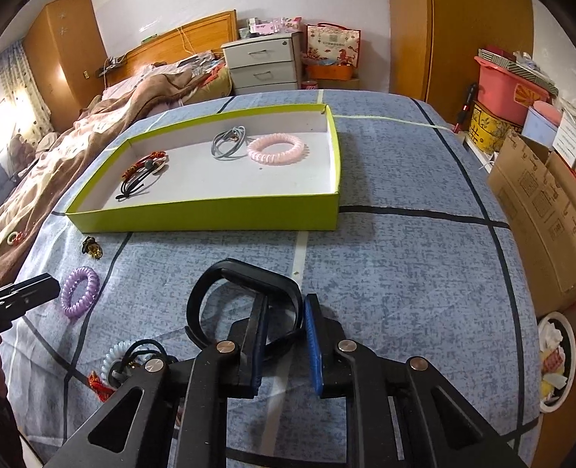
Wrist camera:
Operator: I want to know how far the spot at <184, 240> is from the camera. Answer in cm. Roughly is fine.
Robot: 17 centimetres
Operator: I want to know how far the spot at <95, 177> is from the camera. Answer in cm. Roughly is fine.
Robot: 21 centimetres
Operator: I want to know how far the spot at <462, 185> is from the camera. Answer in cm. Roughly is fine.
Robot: 17 centimetres
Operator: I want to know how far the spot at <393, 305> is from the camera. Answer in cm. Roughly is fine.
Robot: 12 centimetres
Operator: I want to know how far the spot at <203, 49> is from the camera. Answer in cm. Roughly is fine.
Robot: 125 centimetres
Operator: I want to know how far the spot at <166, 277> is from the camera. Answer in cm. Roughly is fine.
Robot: 15 centimetres
